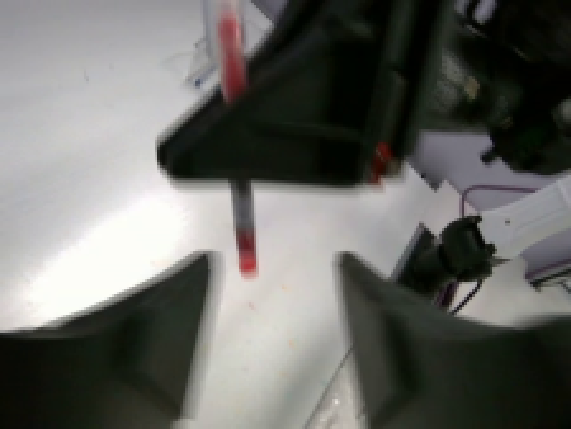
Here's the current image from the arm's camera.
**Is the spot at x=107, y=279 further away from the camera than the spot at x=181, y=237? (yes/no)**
no

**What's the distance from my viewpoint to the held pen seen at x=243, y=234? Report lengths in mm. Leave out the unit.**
163

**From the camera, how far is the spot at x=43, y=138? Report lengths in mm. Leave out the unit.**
395

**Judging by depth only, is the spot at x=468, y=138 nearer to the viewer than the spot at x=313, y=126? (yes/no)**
no

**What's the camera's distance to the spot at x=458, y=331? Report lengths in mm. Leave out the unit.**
64

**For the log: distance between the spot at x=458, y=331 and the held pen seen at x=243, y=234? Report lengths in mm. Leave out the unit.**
113

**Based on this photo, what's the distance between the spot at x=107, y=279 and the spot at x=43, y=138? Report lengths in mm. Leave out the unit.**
185

